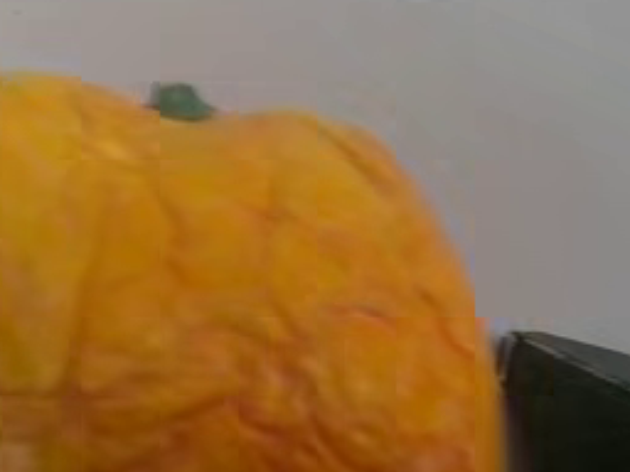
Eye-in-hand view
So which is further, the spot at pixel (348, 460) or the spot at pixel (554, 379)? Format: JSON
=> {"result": "spot at pixel (554, 379)"}
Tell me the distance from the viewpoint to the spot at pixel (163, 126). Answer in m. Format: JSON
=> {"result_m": 0.078}
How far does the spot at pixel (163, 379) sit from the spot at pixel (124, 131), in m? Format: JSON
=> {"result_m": 0.022}
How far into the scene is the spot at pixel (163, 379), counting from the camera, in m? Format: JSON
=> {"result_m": 0.063}
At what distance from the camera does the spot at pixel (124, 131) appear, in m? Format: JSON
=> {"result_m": 0.075}
